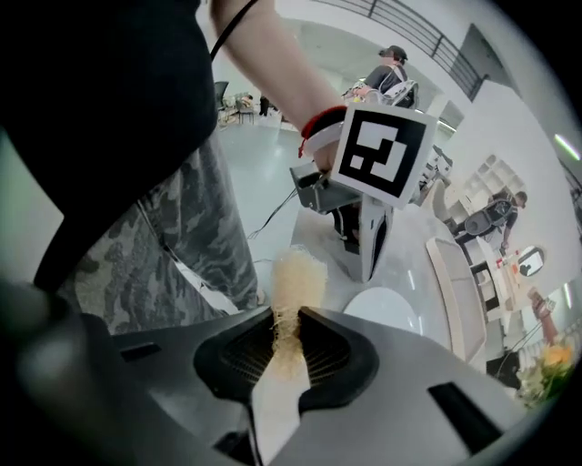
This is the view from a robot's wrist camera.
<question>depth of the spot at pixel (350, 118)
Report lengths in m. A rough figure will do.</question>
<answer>0.08m</answer>
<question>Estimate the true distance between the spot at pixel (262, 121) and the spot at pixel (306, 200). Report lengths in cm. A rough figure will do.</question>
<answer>395cm</answer>
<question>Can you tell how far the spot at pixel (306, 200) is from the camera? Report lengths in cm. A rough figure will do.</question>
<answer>18cm</answer>
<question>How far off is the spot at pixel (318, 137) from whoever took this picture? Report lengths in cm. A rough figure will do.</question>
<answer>11cm</answer>
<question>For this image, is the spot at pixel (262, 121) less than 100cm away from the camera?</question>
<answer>No</answer>
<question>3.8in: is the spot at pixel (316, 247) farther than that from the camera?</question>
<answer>Yes</answer>
